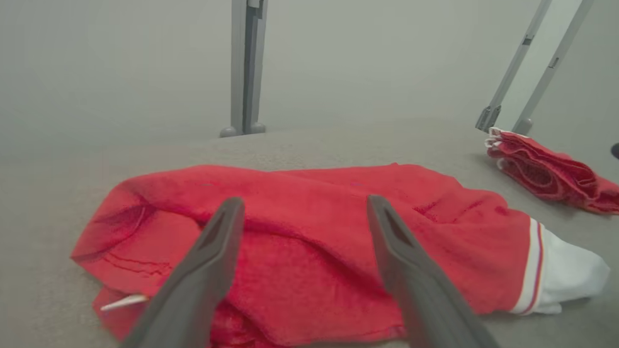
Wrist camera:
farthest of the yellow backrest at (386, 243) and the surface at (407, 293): yellow backrest not found
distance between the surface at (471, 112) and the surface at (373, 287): 119.7 centimeters
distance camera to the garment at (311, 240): 18.5 centimeters
